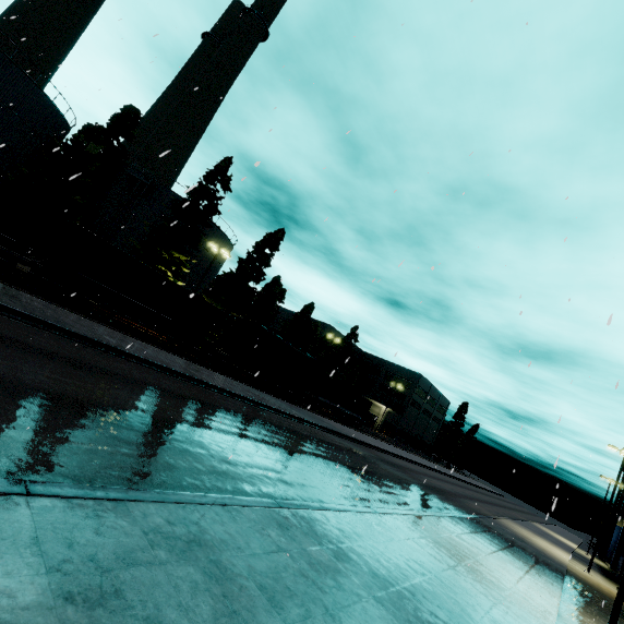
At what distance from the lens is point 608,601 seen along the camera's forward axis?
19.0m

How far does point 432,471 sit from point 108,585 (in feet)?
165

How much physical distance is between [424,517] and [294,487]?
7.54 metres

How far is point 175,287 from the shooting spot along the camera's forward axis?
79.6ft

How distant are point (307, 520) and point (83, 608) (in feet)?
17.9

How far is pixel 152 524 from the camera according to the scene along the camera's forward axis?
4.97 m

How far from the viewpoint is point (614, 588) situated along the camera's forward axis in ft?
86.1

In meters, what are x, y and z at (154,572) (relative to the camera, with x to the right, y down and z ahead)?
(-1.84, 3.05, 4.12)

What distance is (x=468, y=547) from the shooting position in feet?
44.9

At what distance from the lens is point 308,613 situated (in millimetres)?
4819

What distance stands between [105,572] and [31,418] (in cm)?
429

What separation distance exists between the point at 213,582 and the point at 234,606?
400mm

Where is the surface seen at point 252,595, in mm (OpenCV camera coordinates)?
(-775, 3725, 4609)

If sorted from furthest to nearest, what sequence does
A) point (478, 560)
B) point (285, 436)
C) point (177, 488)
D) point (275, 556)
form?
point (285, 436), point (478, 560), point (177, 488), point (275, 556)

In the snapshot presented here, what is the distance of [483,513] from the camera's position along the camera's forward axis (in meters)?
30.6

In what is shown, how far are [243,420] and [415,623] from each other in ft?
37.5

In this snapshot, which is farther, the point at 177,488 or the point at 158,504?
the point at 177,488

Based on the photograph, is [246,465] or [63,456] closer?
[63,456]

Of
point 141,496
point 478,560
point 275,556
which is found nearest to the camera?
point 141,496

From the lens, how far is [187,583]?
13.9ft

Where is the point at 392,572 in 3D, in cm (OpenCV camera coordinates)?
(175, 568, 761)

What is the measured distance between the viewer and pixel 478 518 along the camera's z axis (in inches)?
912

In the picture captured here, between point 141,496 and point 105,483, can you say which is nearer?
point 141,496
